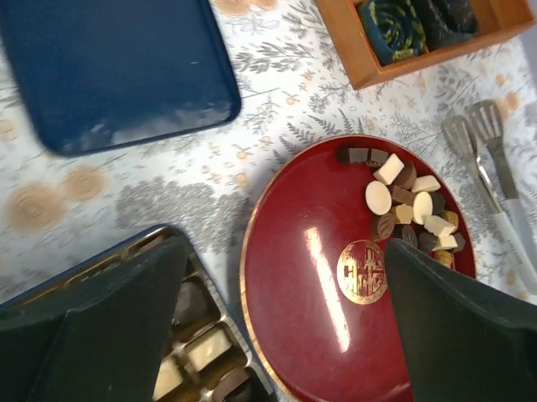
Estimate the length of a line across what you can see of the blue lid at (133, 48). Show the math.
Real size ≈ 18.9 cm
Edges: (14, 75), (218, 30)
Size in pixels = √((218 − 14)² + (75 − 30)²) = 209 px
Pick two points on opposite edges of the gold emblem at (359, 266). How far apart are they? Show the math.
Real size ≈ 6.9 cm
Edges: (357, 241), (364, 303)
Size in pixels = √((364 − 357)² + (303 − 241)²) = 62 px
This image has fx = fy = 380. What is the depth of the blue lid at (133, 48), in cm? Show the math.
Distance = focal length × real size ÷ size in pixels = 380 × 18.9 ÷ 209 = 34.4 cm
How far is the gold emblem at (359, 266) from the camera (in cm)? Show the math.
Distance = focal length × real size ÷ size in pixels = 380 × 6.9 ÷ 62 = 42.3 cm
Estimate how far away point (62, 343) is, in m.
0.067
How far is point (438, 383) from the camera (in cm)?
9.4
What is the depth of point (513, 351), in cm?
6.3
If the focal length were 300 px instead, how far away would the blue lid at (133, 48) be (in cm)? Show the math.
Distance = focal length × real size ÷ size in pixels = 300 × 18.9 ÷ 209 = 27.1 cm
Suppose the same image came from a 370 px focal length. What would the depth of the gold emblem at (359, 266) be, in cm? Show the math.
Distance = focal length × real size ÷ size in pixels = 370 × 6.9 ÷ 62 = 41.2 cm
